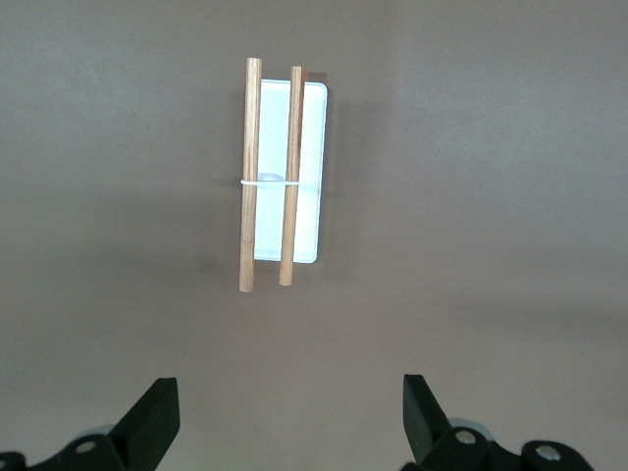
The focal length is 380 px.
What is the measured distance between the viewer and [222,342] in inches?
22.67

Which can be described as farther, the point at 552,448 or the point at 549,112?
the point at 549,112

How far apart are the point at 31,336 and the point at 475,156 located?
70.5 cm

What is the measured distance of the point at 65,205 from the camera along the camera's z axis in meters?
0.535

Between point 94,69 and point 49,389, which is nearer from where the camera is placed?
point 94,69

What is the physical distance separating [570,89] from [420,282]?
0.318 meters

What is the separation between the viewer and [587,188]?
1.687 ft

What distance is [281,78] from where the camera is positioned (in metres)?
0.493

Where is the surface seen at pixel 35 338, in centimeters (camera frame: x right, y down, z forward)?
(-43.3, 15.1, 58.1)

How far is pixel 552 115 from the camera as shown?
49.5 centimetres

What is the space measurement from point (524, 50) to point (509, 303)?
0.342 m

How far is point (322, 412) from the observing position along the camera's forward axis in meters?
0.598

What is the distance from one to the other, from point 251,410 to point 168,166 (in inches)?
15.49

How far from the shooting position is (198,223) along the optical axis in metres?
0.537

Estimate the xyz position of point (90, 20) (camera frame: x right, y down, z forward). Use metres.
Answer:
(-0.290, -0.282, 0.483)

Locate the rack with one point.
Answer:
(279, 177)

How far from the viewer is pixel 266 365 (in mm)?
582
